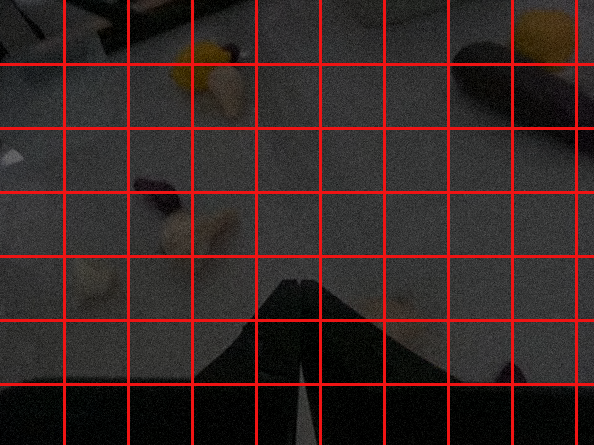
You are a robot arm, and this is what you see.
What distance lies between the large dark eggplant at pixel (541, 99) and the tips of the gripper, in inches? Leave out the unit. 11.5
